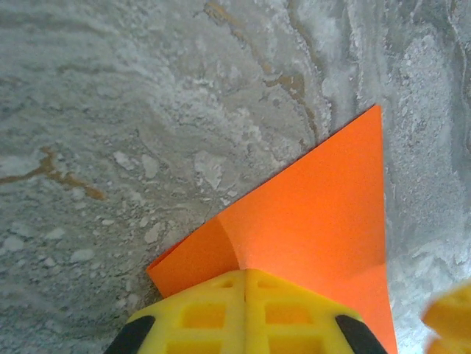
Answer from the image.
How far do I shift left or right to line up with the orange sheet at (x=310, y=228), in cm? Right: 2.4 cm
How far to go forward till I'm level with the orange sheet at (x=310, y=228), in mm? 18 mm
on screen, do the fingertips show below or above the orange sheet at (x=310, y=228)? Below
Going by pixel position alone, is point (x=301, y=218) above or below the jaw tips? Above
